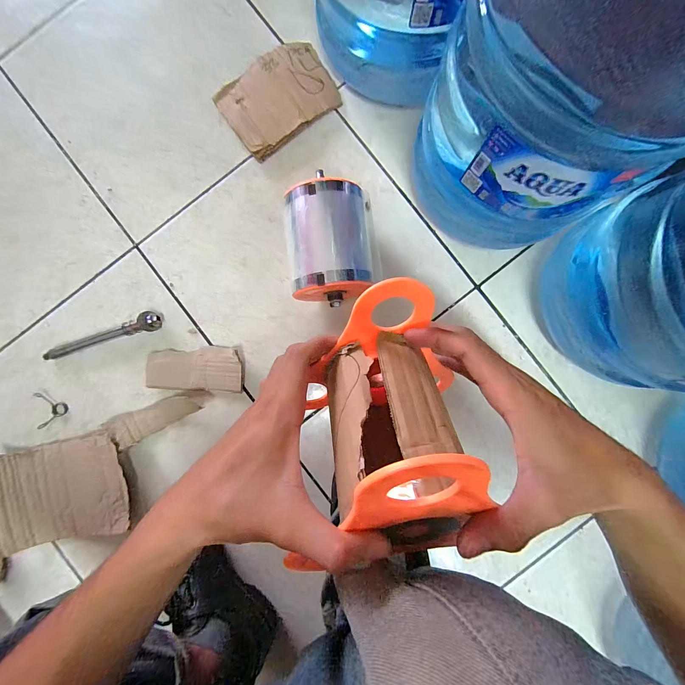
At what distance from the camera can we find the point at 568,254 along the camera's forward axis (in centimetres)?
43.9

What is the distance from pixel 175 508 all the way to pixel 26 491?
1.812ft

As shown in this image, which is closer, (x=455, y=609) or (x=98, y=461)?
(x=455, y=609)

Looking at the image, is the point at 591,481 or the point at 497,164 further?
the point at 497,164

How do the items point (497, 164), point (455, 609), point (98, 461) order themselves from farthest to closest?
point (98, 461) > point (497, 164) > point (455, 609)

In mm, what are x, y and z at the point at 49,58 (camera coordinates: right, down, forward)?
(-509, -493, 531)

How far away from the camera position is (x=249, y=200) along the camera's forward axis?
510 millimetres

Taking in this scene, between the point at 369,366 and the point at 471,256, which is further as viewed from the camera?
the point at 471,256

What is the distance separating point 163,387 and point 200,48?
23.29 inches

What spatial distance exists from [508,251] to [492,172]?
0.221 m

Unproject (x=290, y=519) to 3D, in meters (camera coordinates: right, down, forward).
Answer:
(-0.027, 0.094, 0.163)

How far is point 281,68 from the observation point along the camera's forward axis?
1.630 feet

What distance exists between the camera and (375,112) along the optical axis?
51.4 centimetres

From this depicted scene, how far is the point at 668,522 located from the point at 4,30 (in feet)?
3.613

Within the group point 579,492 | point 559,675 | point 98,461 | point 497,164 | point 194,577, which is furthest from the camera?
point 98,461

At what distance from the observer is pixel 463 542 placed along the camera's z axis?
15.3cm

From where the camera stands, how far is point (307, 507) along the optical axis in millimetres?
167

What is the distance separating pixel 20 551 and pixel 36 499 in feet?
0.296

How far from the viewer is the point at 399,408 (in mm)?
189

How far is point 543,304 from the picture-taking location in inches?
18.85

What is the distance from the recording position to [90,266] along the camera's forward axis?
1.681 ft

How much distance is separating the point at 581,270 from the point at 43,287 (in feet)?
2.787

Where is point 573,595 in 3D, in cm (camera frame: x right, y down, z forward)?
(37.0, 40.6, 49.1)
